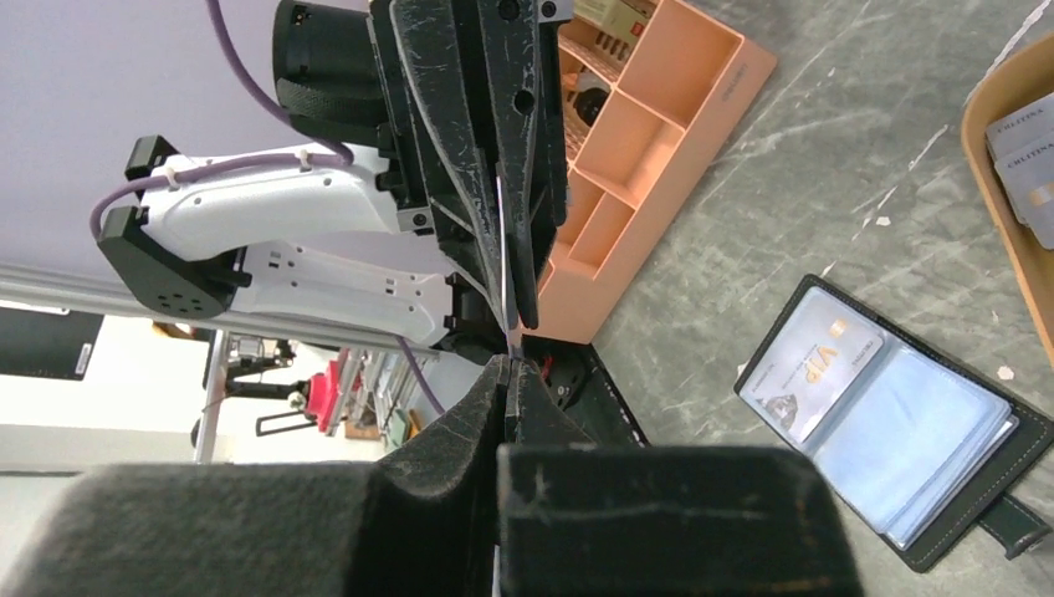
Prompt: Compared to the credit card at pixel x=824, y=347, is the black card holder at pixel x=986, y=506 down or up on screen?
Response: down

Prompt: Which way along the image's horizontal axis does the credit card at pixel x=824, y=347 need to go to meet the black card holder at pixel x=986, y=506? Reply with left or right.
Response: right

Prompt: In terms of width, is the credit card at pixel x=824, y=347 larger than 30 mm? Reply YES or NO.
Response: YES

